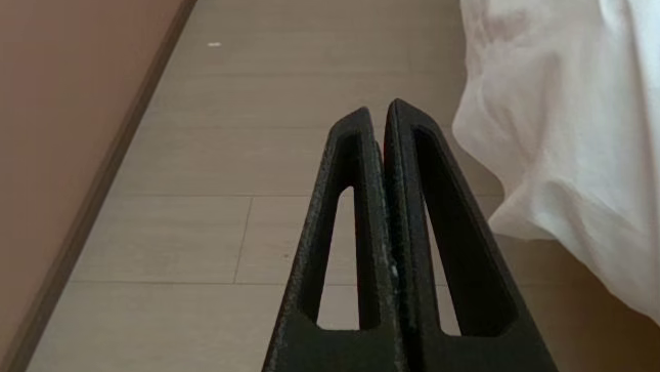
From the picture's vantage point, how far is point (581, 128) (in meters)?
0.419

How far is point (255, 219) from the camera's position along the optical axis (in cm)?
113.8

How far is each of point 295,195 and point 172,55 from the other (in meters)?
0.613

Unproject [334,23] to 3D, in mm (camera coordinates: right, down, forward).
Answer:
(8, -412, 1668)

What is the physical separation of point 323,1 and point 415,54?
14.63 inches

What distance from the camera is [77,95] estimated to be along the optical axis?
110.9 cm

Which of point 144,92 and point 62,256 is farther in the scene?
point 144,92

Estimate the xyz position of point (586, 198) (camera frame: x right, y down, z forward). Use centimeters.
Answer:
(16.2, 0.8, 42.3)

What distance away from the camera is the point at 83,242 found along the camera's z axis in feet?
3.653

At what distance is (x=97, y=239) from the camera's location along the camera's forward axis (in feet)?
3.679

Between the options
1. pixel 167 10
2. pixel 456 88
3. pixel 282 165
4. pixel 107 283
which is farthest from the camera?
pixel 167 10

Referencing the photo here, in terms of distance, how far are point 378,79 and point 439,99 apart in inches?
5.97

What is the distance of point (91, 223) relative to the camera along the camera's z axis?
114.3cm

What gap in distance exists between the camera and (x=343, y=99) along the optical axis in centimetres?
139.4

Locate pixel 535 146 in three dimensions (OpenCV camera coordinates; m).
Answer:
(0.144, -0.028, 0.470)

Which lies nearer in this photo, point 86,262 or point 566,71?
point 566,71

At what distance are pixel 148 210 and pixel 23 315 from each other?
0.953ft

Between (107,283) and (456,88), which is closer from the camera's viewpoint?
(107,283)

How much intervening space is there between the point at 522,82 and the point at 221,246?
0.721m

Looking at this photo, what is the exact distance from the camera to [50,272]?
3.340ft

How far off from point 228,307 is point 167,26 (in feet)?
2.751

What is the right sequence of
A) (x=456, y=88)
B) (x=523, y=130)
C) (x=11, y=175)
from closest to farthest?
(x=523, y=130)
(x=11, y=175)
(x=456, y=88)

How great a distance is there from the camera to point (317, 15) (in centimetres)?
170.3
